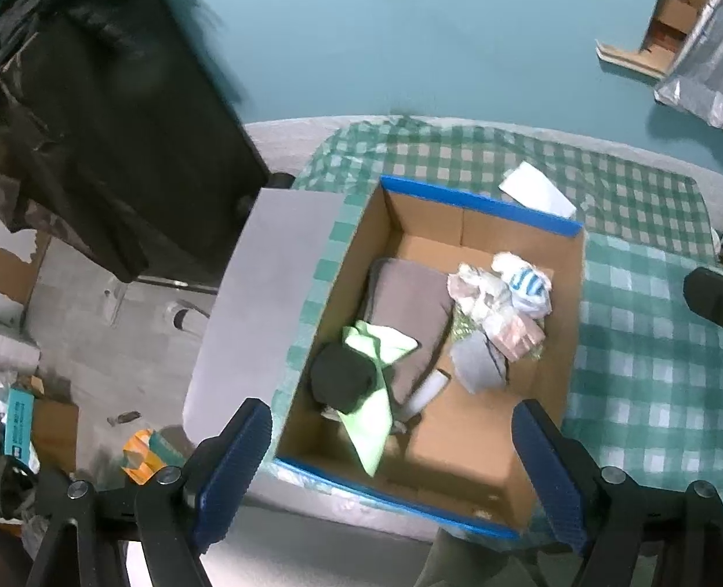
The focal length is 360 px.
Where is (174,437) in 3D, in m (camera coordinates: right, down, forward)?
(-0.728, 0.542, 1.150)

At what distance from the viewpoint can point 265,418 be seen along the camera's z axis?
4.24 inches

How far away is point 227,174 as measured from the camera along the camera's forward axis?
103.2 centimetres

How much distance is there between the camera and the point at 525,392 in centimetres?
36.3

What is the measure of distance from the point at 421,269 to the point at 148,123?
74.1cm

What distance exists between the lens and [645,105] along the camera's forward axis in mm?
607

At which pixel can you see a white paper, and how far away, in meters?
(537, 190), 0.809 meters

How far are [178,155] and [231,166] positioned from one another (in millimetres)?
248

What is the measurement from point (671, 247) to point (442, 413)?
86.3 centimetres

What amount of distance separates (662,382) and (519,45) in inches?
29.34

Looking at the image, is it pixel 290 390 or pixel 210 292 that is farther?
pixel 210 292

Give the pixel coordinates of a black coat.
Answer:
(79,106)

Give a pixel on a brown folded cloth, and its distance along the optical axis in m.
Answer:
[413,301], 0.393 m

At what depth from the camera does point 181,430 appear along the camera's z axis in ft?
3.811

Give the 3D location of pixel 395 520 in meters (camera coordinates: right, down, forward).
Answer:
(0.089, 0.665, 0.889)

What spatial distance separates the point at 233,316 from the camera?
0.466 m

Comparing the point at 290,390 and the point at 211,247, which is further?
the point at 211,247

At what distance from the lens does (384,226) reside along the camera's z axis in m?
0.434

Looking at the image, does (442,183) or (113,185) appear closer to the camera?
(113,185)

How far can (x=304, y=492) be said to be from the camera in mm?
983

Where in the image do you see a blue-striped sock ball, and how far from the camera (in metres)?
(529, 286), 0.346 metres

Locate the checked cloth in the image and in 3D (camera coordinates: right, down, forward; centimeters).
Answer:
[671,356], at (40.8, 8.0, 33.3)

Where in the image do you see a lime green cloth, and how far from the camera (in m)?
(375, 402), 0.324 m
